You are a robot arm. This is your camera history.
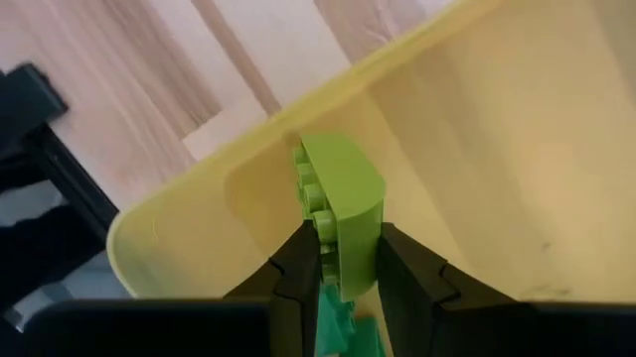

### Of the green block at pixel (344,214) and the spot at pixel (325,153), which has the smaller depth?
The green block at pixel (344,214) sits closer.

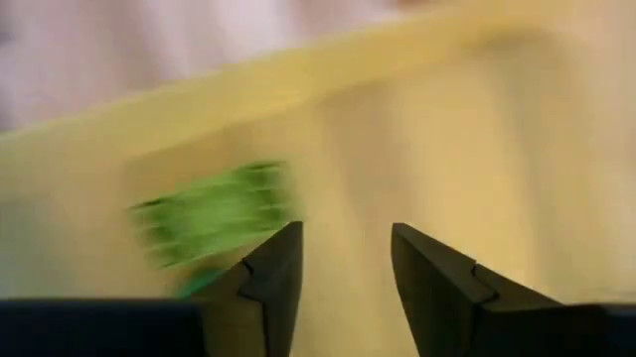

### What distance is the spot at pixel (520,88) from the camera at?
Approximately 6.4 in.

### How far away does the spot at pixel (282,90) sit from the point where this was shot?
It's 6.0 in away.

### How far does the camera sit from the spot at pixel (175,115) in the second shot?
The spot at pixel (175,115) in the second shot sits about 5.9 in away.

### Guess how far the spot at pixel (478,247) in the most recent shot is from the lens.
6.7 in or so.

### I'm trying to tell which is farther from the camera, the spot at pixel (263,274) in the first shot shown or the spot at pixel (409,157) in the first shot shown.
My answer is the spot at pixel (409,157) in the first shot shown.

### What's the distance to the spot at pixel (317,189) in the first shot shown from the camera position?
Roughly 4.0 in.

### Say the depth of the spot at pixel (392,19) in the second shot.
It's about 6.0 in away.

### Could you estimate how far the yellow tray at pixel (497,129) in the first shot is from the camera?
I'd estimate 5.6 in.

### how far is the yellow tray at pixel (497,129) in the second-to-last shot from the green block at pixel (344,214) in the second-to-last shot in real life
Close to 3.8 in.

